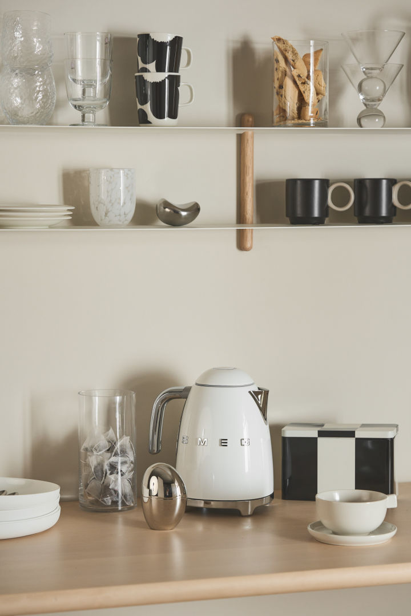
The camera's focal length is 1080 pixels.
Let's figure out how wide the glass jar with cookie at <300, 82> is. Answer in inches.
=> 3.8 in
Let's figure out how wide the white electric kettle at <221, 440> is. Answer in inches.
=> 9.7 in
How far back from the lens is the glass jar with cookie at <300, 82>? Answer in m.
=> 1.859 m
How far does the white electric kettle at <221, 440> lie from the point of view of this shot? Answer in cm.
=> 179.7 cm
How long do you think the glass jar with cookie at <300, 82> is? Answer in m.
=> 0.148 m
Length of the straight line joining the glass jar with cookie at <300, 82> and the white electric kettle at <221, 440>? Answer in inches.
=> 24.7 in
